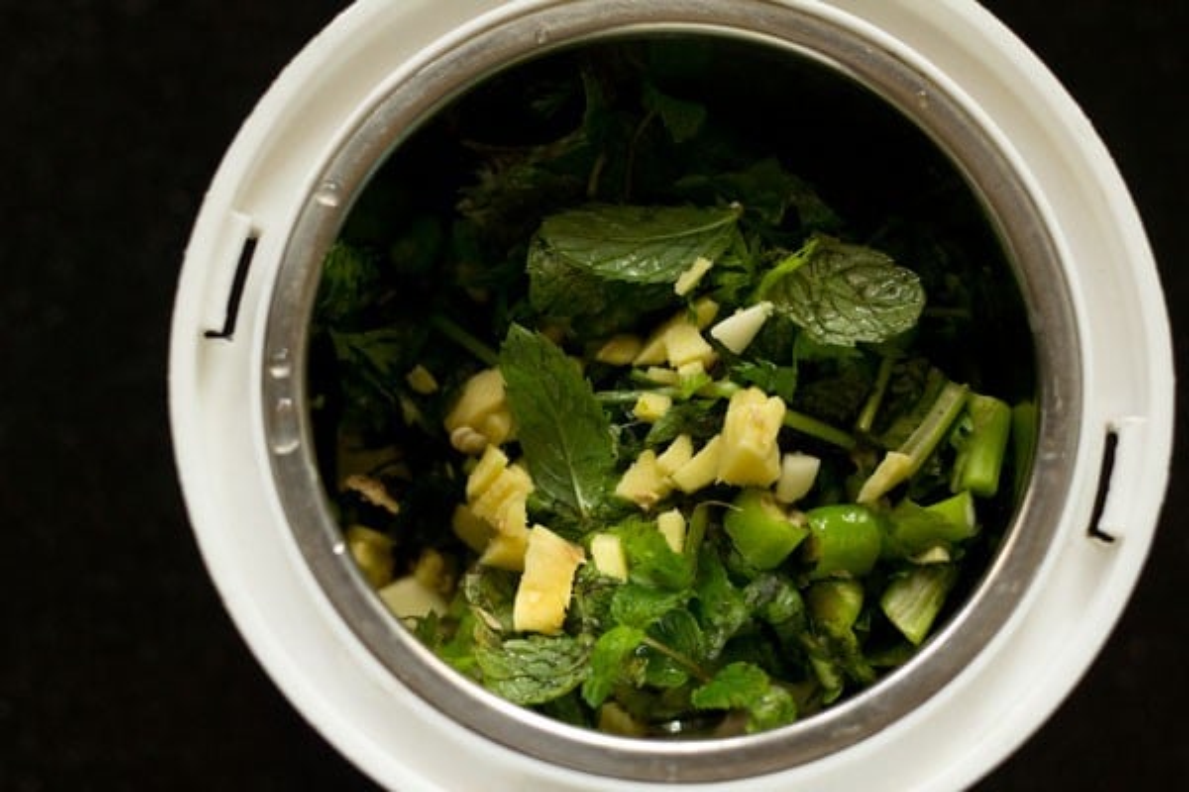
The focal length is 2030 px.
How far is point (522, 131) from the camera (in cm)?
25.5
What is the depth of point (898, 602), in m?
0.245
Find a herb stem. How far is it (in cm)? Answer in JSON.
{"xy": [876, 396], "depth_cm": 25.2}
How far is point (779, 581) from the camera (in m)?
0.243
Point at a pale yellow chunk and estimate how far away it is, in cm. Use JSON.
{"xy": [545, 583], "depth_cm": 24.1}
